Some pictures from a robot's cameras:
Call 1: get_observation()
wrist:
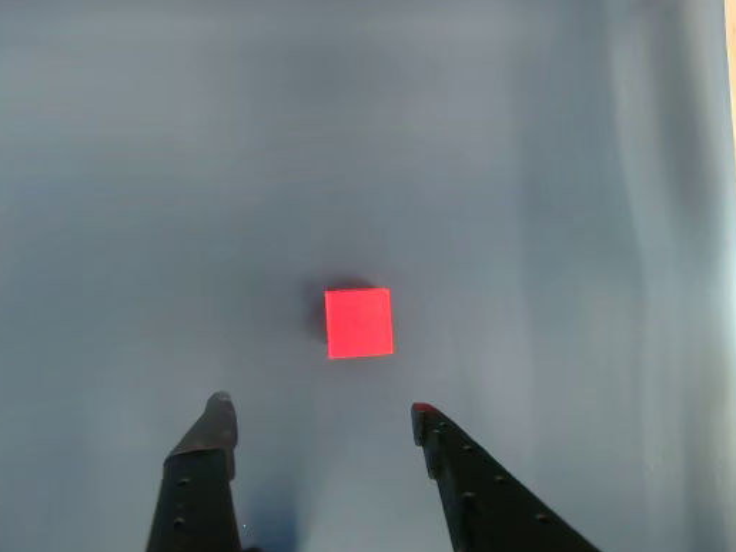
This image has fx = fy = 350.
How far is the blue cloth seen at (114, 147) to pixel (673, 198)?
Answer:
Roughly 0.317 m
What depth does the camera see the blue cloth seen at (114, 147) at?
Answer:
Roughly 0.166 m
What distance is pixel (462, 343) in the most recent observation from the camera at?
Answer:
Roughly 0.196 m
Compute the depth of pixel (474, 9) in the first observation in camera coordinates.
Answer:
Roughly 0.204 m
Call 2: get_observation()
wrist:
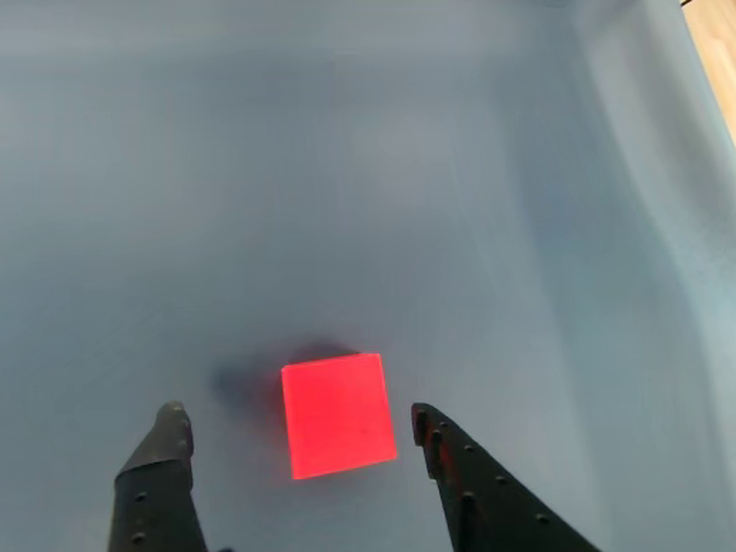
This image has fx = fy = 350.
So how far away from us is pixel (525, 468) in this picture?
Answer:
Roughly 0.168 m
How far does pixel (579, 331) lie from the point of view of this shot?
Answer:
Roughly 0.190 m
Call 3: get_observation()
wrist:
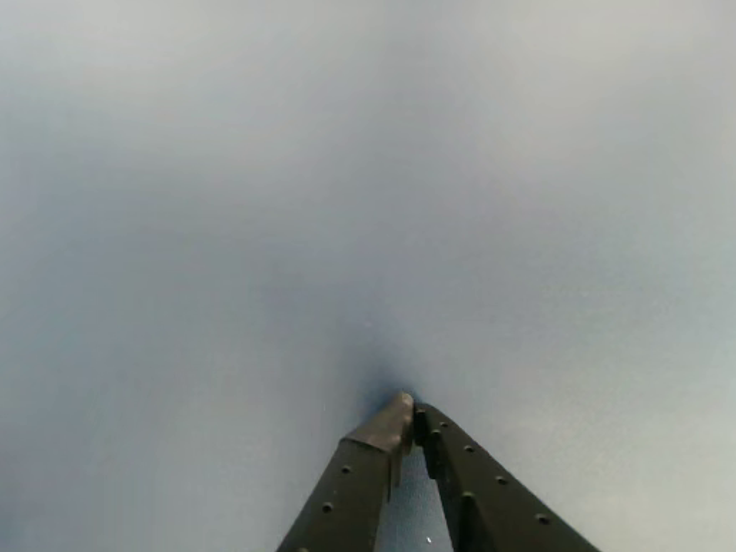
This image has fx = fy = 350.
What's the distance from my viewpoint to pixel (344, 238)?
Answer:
Roughly 0.131 m
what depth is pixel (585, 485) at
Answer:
Roughly 0.119 m
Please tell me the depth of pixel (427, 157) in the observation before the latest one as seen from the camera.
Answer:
Roughly 0.195 m
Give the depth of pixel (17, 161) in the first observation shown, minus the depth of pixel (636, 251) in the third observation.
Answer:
0.028 m
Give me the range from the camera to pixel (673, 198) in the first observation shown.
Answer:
Roughly 0.224 m
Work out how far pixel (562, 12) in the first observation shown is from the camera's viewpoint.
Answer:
Roughly 0.214 m
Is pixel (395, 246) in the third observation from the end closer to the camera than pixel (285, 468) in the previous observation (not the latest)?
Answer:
No
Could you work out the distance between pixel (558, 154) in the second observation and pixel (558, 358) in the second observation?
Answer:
Roughly 0.117 m
